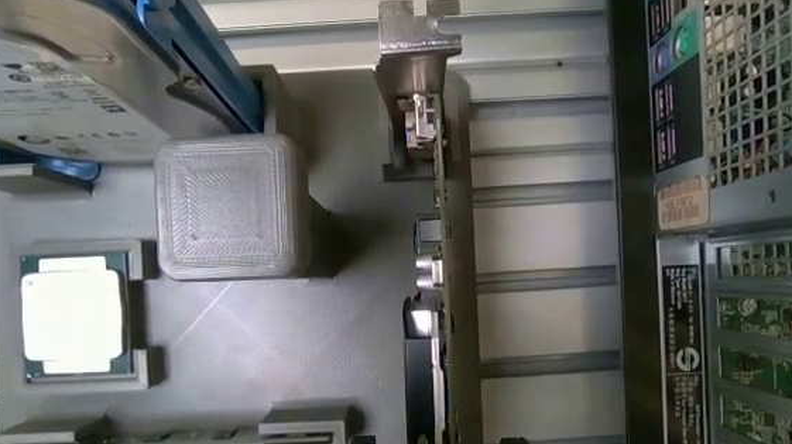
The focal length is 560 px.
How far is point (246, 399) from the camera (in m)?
0.248
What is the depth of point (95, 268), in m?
0.234
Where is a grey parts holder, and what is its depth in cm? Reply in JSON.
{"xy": [316, 362], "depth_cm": 24.8}
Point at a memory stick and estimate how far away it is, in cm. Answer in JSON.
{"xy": [161, 434], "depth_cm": 24.6}
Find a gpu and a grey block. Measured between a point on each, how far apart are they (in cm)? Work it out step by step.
Gpu: at (441, 362), depth ≈ 17.5 cm
Grey block: at (232, 207), depth ≈ 10.9 cm
Difference in the image plane ≈ 6.1 cm
Depth difference = 17.5 - 10.9 = 6.6 cm
Straight-line distance = sqrt(difference in the image plane^2 + depth difference^2) = sqrt(6.1^2 + 6.6^2) = 9.0 cm
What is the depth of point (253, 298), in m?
0.247
